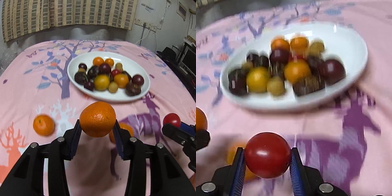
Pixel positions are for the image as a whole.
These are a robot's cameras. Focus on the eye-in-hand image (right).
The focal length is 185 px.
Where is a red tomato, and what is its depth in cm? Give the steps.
Position in the image: (268, 155)
Edge pixels: (244, 155), (291, 155)
Size in the image = 291 − 244 = 47 px
Real size ≈ 3.0 cm
Depth = focal length × real size ÷ size in the image = 185 × 3.0 ÷ 47 = 11.8 cm
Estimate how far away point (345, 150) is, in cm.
18.2
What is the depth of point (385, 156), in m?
0.16
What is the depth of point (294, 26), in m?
0.38
